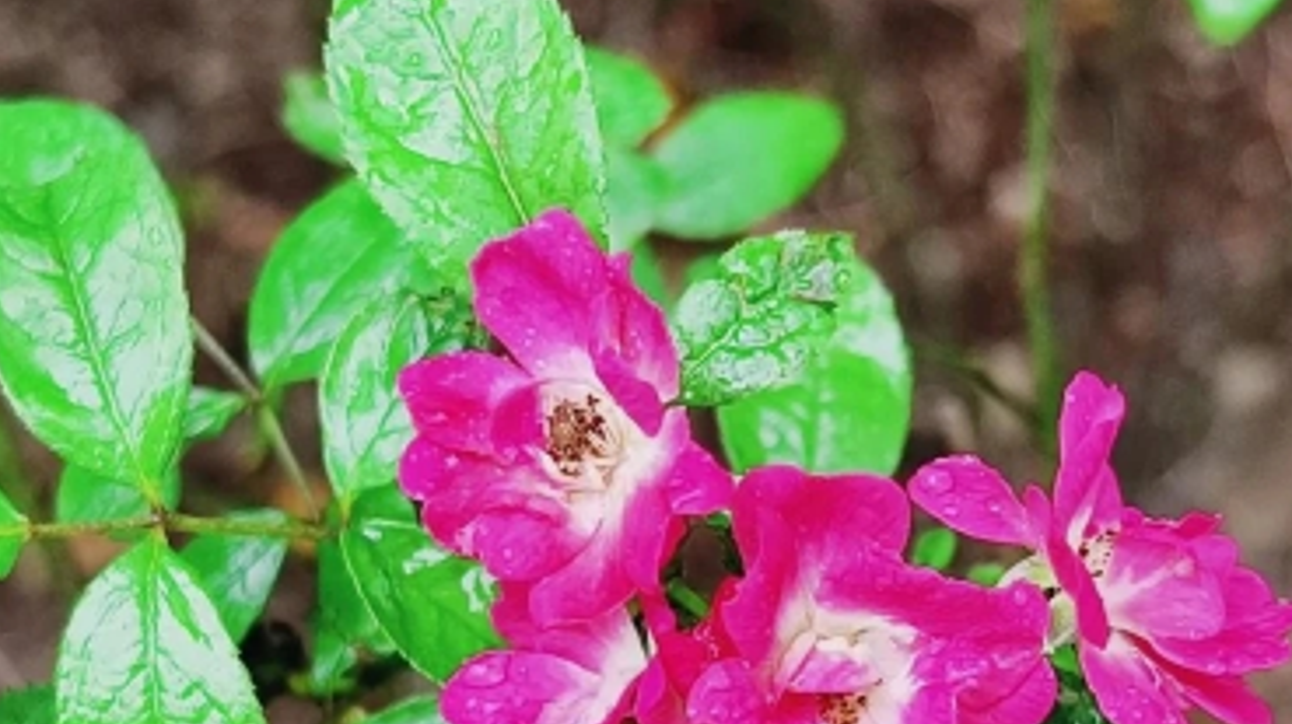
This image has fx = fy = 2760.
Q: the pink rose flower at x=558, y=428 how wide
Answer in a sentence.
A: The width across the pink rose flower at x=558, y=428 works out to 4.0 centimeters.
